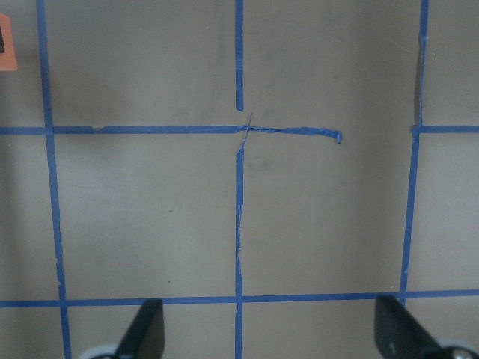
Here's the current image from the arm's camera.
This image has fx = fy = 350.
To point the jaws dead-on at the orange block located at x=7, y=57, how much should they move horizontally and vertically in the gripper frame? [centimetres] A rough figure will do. left by 27 centimetres, then up by 17 centimetres
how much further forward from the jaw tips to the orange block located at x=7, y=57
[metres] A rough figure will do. about 0.23 metres
